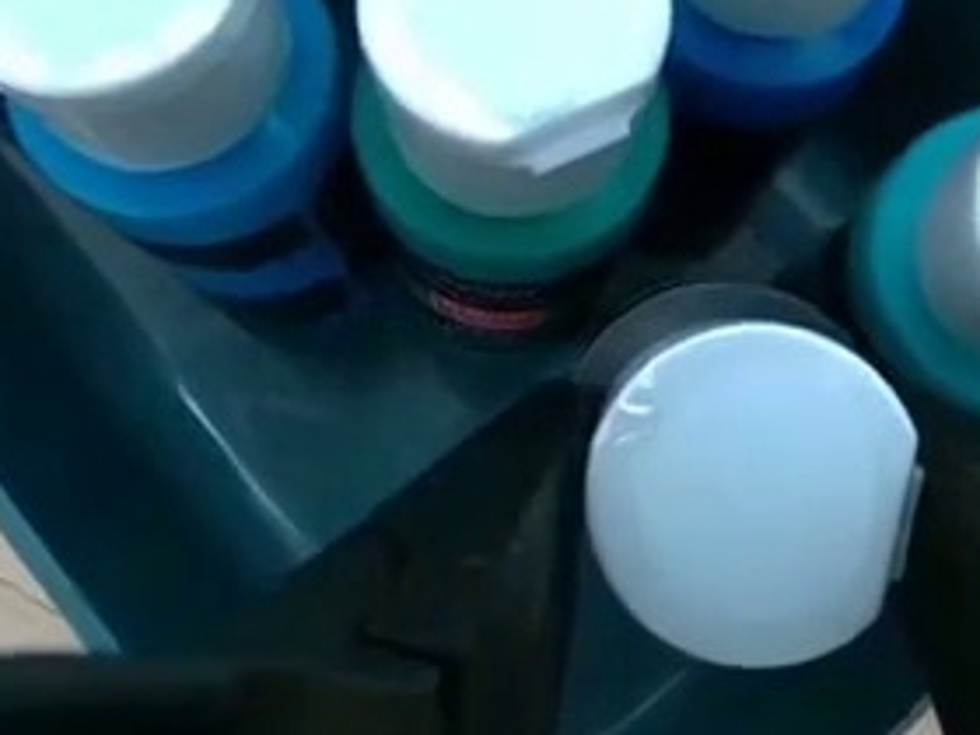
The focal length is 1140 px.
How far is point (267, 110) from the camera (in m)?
0.12
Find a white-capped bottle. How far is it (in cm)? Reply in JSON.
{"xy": [743, 488], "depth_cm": 8.9}
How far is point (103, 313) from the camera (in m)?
0.18
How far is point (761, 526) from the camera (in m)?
0.09
